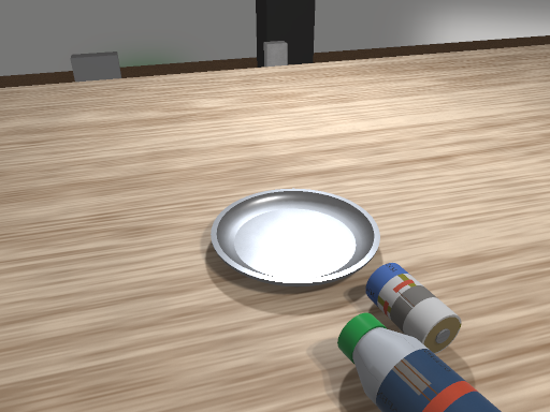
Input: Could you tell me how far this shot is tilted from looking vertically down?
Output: 59 degrees.
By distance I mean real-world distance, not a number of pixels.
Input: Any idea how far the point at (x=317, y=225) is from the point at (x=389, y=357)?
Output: 19.4 cm.
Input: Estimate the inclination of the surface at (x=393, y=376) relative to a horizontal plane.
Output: 43 degrees.
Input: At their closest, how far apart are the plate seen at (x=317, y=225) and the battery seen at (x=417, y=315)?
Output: 2.0 cm.
